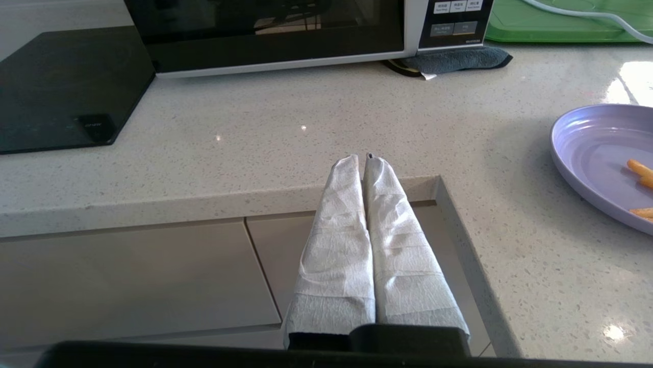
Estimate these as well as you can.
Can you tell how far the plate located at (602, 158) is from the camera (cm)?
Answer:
34.7
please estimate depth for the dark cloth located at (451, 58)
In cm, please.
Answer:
48.9
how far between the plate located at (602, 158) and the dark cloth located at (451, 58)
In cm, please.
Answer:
24.1
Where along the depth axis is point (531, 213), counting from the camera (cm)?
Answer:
30.6
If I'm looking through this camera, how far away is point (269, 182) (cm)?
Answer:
35.3
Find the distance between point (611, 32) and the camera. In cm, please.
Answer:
54.1
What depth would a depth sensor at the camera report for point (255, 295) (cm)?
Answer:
52.2
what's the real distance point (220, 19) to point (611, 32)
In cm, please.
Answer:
62.6
